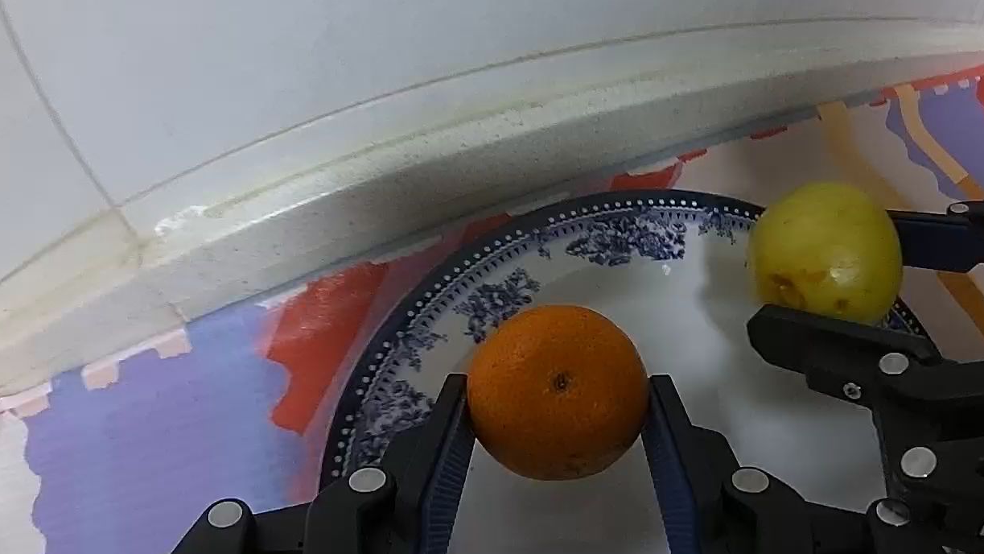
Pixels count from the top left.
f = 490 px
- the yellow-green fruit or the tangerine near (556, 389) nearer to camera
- The tangerine.
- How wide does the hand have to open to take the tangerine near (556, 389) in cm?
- 3.8 cm.
